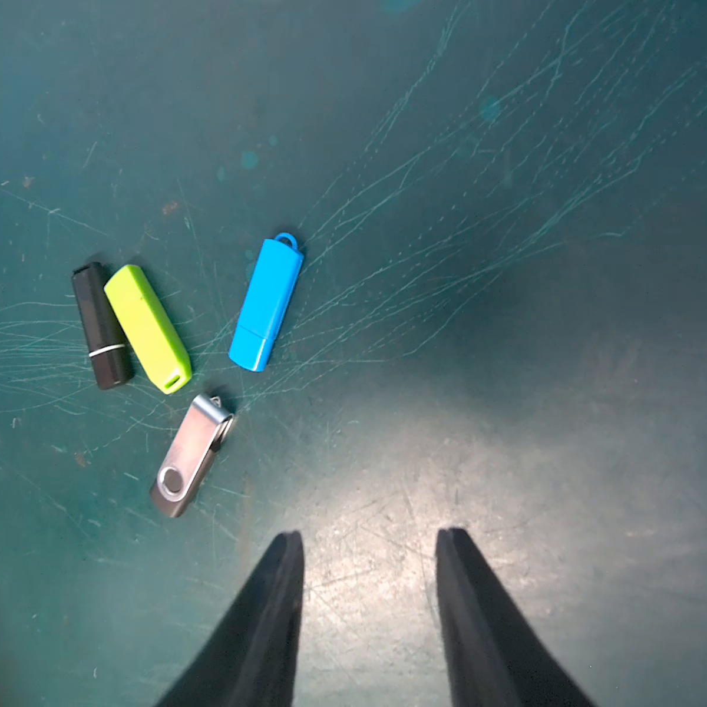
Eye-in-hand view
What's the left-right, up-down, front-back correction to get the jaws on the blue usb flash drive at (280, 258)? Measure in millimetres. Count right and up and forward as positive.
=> [-34, 43, 97]
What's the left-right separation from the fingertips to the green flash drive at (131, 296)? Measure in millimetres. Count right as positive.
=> -109
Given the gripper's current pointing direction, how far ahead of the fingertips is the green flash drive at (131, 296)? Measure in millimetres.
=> 112
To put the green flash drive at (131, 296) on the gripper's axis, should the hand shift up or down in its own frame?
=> up
